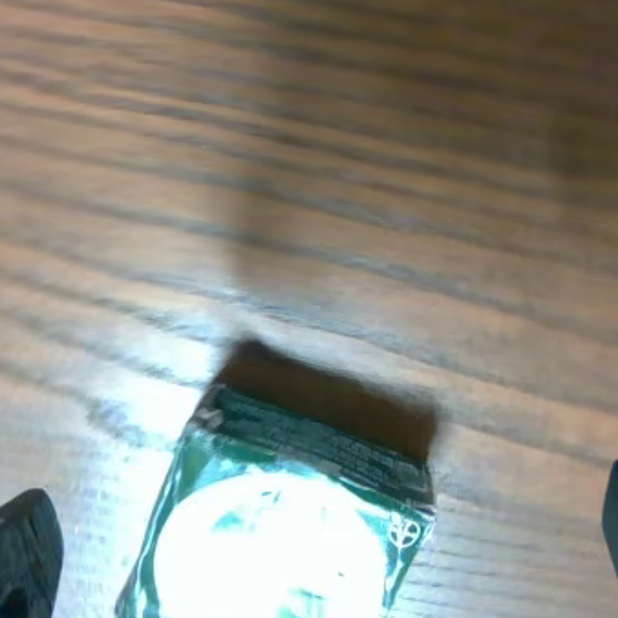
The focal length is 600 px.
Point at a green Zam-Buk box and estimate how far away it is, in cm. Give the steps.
Position in the image: (293, 520)
Edge pixels: (158, 500), (395, 591)
Apparent span = √((395 − 158)² + (591 − 500)²) = 254 px
Real span ≈ 5.9 cm
Distance = focal length × real span / apparent span = 600 × 5.9 / 254 = 13.9 cm
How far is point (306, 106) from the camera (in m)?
0.140
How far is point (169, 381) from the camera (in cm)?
15.9
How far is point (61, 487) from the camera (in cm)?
16.9
